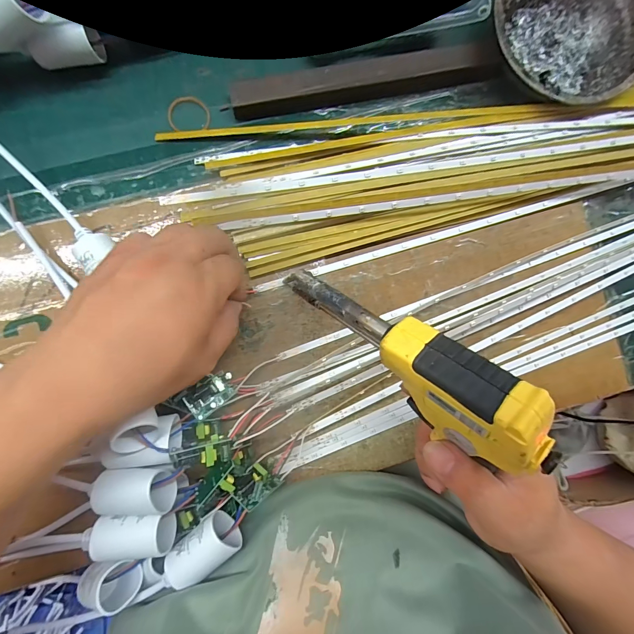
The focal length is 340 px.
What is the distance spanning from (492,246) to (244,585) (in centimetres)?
30.6

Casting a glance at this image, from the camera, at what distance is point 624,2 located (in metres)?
0.265

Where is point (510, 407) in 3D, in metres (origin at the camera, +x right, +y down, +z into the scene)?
(0.085, 0.040, 0.148)

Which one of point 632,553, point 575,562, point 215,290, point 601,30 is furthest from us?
point 601,30

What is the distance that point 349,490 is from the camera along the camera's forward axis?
0.261 m

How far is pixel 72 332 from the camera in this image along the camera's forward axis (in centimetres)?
16.2

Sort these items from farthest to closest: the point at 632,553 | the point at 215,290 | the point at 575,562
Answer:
the point at 632,553 > the point at 575,562 > the point at 215,290

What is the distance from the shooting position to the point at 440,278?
0.281 meters

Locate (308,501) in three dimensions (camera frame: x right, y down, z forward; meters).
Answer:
(-0.007, 0.140, 0.255)

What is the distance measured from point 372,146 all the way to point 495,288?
15.5 cm

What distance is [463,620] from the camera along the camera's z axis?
20.1 cm

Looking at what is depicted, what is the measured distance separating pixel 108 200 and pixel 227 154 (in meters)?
0.100

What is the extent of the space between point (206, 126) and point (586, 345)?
36.4cm

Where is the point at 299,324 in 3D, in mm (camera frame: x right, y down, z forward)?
(-14, 6, 273)

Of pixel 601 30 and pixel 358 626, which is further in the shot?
pixel 601 30

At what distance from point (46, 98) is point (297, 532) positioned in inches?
14.81

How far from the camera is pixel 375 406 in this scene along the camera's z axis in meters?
0.268

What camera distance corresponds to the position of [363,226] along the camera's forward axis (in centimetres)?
26.9

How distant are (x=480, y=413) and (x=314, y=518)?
15.6 centimetres

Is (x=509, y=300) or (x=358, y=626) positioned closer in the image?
(x=358, y=626)

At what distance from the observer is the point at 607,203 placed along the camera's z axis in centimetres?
29.4

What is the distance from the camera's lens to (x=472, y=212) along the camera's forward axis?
0.891 feet

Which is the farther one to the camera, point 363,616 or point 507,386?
point 363,616
